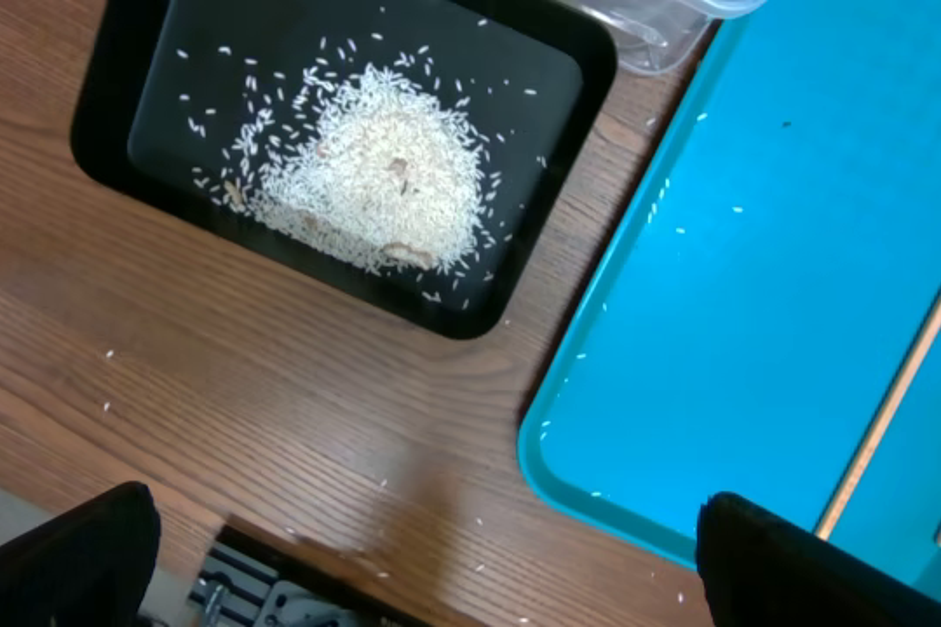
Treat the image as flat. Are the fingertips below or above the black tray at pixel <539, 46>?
In the image, the fingertips are below the black tray at pixel <539, 46>.

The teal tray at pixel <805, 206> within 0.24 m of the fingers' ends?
Nope.

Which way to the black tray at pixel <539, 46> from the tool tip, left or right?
Pretty sure it's right.

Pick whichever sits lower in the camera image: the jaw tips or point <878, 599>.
In the camera image, point <878, 599> appears lower than the jaw tips.

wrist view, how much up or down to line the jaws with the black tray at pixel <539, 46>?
Target offset 0.069 m up.

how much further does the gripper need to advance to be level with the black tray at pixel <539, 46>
It's 0.290 m.

